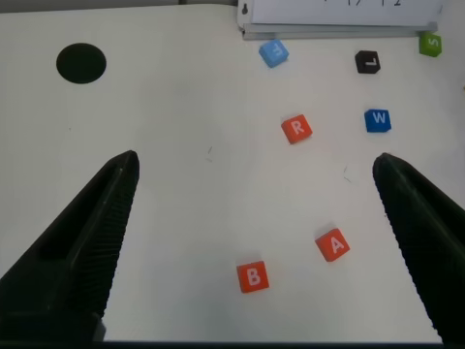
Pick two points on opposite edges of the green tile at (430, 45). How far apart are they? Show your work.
Real size ≈ 3.8 cm
Edge pixels: (430, 32), (430, 56)
Size in the image = 56 − 32 = 24 px
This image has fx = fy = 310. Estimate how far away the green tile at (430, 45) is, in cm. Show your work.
Distance from the camera = focal length × real size ÷ size in the image = 310 × 3.8 ÷ 24 = 49.1 cm
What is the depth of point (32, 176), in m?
0.345
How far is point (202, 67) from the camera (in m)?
0.421
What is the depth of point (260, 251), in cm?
37.1
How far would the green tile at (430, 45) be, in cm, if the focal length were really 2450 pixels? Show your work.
Distance from the camera = focal length × real size ÷ size in the image = 2450 × 3.8 ÷ 24 = 387.9 cm
